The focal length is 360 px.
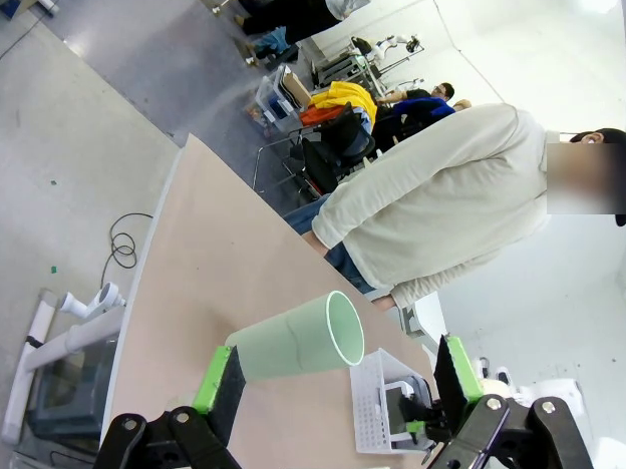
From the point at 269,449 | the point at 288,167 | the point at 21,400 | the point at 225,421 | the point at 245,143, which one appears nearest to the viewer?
the point at 225,421

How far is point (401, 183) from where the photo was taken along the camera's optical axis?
781 mm

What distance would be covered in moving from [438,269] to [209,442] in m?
0.913

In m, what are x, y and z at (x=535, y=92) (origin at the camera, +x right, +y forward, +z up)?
(2.858, 3.841, 1.876)

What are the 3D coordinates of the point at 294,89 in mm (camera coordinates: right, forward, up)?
(-150, 2745, 1162)

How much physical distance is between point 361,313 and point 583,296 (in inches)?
141.68

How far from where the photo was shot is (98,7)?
159.5 centimetres

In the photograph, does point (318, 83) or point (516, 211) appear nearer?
point (516, 211)

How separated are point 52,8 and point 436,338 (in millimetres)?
2565

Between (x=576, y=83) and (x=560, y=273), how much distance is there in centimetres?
249.1

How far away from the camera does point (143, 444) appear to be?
0.274 ft

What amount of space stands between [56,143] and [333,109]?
1957mm

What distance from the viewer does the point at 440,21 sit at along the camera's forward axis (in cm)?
527.8

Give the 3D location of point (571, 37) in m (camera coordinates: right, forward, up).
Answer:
(3.633, 3.663, 2.861)

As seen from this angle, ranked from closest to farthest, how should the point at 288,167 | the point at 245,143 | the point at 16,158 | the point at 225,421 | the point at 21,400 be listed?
the point at 225,421, the point at 21,400, the point at 16,158, the point at 245,143, the point at 288,167

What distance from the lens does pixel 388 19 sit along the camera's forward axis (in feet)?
18.295

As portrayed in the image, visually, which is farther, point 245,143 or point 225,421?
point 245,143

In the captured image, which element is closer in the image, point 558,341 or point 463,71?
point 558,341

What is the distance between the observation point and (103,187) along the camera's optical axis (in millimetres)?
1337

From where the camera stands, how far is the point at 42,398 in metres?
0.740

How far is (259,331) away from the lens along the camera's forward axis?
0.413 metres

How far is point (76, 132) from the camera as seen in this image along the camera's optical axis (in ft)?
4.211

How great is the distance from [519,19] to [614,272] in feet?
14.335
